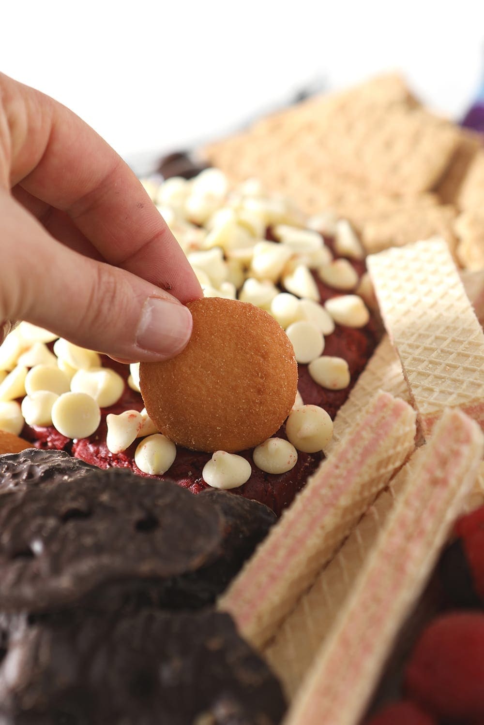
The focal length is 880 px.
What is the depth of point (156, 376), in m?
0.19
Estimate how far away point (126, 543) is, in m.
0.14
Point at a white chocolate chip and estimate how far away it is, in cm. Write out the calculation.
Position in the image: (98, 385)
Edges: (72, 378), (123, 391)
Apparent size = √((123 - 72)² + (391 - 378)²) = 53 px
Real size ≈ 1.3 cm
Depth = focal length × real size / apparent size = 880 × 1.3 / 53 = 21.6 cm
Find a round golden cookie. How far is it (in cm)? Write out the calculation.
Position in the image: (223, 380)
Edges: (168, 436), (277, 323)
Apparent size = √((277 - 168)² + (436 - 323)²) = 157 px
Real size ≈ 3.4 cm
Depth = focal length × real size / apparent size = 880 × 3.4 / 157 = 19.1 cm
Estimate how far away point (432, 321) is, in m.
0.22
